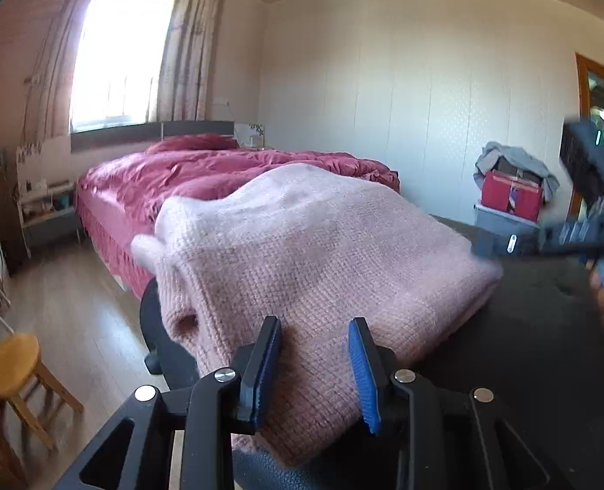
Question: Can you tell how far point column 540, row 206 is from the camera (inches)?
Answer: Approx. 52.4 in

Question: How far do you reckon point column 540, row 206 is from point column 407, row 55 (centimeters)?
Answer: Approx. 180.2 cm

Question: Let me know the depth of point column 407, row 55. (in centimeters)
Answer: Approx. 195.7 cm

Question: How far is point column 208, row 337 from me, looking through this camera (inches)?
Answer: Approx. 3.9 in

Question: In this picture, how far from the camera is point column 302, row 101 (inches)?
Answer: Approx. 110.3 in

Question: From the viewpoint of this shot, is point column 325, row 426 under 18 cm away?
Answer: Yep

